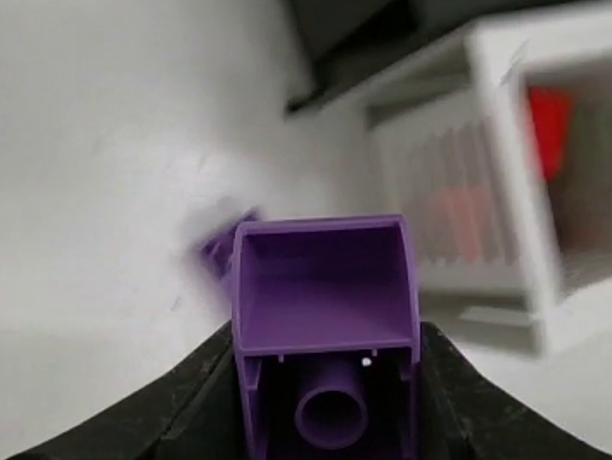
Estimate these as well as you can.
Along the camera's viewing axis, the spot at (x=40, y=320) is 279 mm out.
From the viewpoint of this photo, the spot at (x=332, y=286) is 136 mm away.
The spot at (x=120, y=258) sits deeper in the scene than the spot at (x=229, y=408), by 177 mm.
